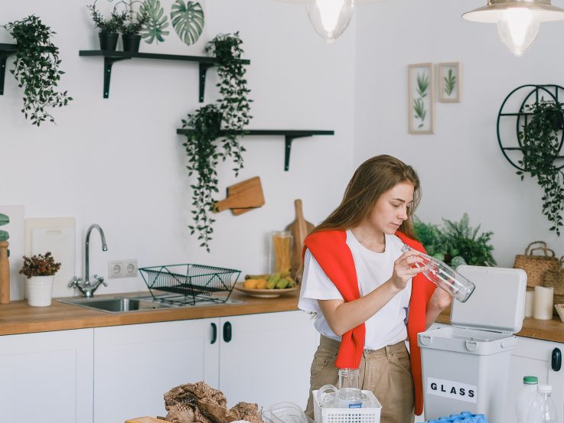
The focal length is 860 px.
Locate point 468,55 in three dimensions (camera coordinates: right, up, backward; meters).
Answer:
(0.96, 0.81, -4.52)

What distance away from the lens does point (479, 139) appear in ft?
14.7

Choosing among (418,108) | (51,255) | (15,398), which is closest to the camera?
(15,398)

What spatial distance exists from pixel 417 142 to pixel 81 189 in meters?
1.86

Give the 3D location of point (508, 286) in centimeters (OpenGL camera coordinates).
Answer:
(68, -23, -263)

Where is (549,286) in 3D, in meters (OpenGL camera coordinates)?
(1.19, -0.34, -3.92)

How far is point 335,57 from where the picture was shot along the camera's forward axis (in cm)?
505

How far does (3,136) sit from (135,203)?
0.74 meters

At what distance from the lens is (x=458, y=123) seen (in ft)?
15.1

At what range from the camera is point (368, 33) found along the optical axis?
5.05 m

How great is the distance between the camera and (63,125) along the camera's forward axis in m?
4.08

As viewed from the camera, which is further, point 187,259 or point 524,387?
point 187,259

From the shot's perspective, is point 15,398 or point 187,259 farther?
point 187,259

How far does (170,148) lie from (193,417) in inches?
95.8

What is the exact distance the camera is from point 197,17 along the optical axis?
4.45 metres

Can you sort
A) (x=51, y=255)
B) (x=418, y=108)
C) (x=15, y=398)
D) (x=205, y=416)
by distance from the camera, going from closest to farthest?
(x=205, y=416)
(x=15, y=398)
(x=51, y=255)
(x=418, y=108)

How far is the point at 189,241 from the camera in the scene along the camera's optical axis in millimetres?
4483

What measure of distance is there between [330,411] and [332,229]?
758mm

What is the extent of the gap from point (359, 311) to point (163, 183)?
6.67 feet

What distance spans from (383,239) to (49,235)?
183cm

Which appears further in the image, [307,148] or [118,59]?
[307,148]

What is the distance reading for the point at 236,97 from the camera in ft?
14.8

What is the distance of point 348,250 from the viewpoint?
2765 millimetres
